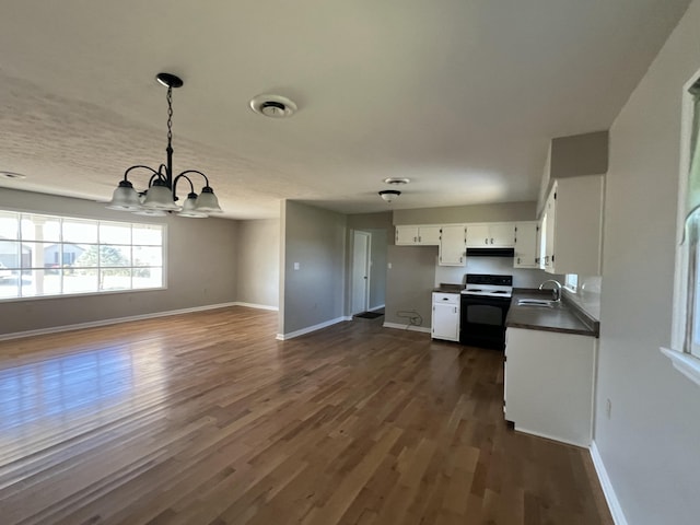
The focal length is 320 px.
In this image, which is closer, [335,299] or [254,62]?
[254,62]

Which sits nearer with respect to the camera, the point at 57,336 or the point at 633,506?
the point at 633,506

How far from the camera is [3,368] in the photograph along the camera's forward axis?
3848 millimetres

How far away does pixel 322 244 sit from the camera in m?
6.36

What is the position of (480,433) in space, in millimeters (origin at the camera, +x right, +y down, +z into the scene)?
(1079, 1413, 2621)

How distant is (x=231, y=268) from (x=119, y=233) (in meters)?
2.78

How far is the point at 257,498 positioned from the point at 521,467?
1.76 meters

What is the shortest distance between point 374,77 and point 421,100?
0.38 m

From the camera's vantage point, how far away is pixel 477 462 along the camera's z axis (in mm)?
2248

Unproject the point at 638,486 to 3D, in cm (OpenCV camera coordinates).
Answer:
(139, 108, 153)

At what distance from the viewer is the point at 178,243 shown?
24.7ft

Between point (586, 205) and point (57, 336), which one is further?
point (57, 336)

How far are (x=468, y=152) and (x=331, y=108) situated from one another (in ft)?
4.64

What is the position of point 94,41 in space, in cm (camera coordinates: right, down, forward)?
(-114, -99, 142)

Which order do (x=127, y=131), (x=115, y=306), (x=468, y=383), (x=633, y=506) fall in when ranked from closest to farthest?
(x=633, y=506) < (x=127, y=131) < (x=468, y=383) < (x=115, y=306)

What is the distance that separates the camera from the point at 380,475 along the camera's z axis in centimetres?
209

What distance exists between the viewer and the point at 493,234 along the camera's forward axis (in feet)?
17.4

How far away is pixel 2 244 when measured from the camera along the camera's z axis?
16.8ft

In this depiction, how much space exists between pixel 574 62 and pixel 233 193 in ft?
14.8

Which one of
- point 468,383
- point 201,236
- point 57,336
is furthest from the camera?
point 201,236

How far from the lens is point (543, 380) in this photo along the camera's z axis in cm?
259

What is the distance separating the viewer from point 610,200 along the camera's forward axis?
7.00 ft

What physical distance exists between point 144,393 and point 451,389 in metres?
3.22
